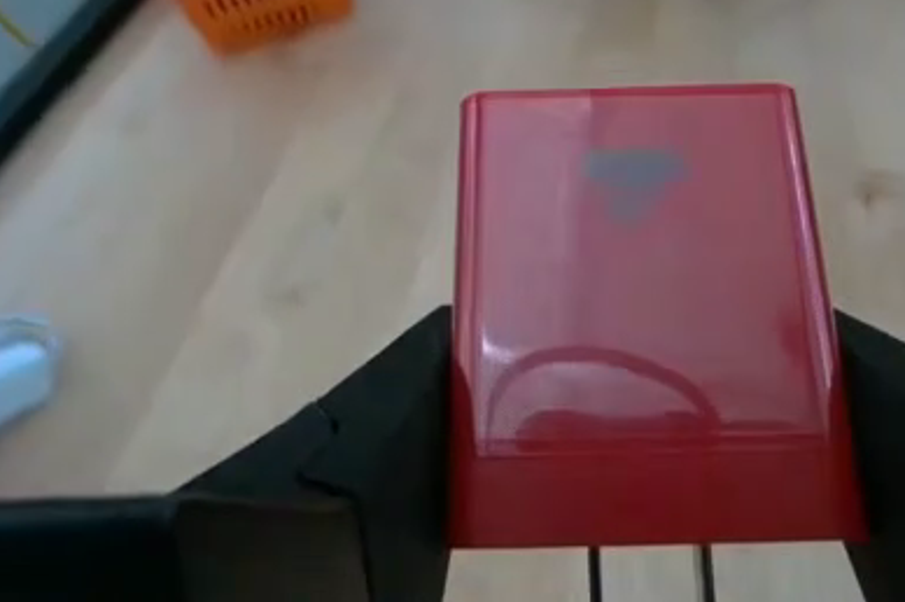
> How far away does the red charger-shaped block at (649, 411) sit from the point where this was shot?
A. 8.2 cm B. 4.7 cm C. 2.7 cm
A.
